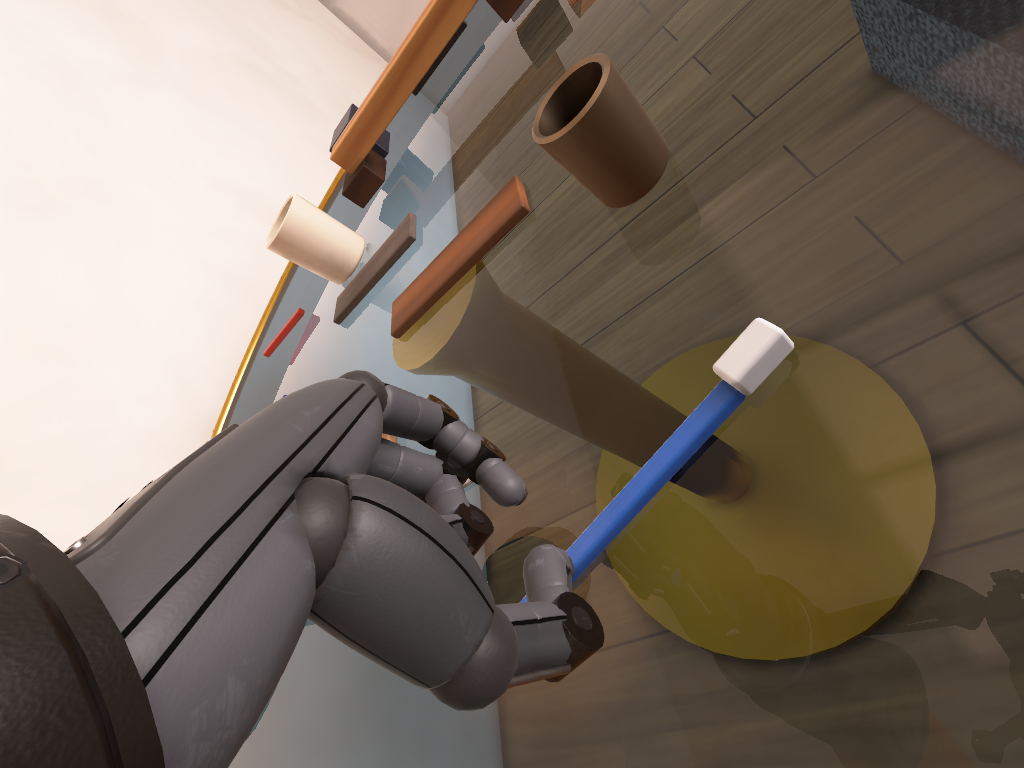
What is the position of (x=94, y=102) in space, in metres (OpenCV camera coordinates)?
(-0.964, -0.650, 1.094)

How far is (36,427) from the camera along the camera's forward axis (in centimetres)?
71.5

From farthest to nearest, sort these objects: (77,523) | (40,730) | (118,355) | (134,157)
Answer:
(134,157), (118,355), (77,523), (40,730)

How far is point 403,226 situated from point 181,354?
73.1cm

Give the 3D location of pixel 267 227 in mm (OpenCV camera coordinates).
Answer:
(-662, -424, 1283)

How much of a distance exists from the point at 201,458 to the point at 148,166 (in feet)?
4.616

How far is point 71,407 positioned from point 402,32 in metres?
2.644

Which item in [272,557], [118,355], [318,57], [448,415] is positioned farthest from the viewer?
[318,57]

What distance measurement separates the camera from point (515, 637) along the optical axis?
0.299 ft

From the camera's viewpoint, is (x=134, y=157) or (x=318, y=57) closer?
(x=134, y=157)

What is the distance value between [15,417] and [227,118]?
109.1cm

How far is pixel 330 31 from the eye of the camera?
2.267 meters

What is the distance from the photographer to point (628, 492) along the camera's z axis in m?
0.168

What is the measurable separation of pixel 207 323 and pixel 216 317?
0.093ft

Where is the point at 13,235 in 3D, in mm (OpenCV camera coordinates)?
(-872, -260, 829)

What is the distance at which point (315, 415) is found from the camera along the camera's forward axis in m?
0.091

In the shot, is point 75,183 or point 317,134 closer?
point 75,183

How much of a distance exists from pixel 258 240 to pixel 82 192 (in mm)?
346

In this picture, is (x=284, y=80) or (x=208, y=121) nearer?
(x=208, y=121)

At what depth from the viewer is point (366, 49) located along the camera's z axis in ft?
8.130

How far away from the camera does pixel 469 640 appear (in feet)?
0.268

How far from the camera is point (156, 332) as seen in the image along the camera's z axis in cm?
91.9

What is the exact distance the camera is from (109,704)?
1.62 inches
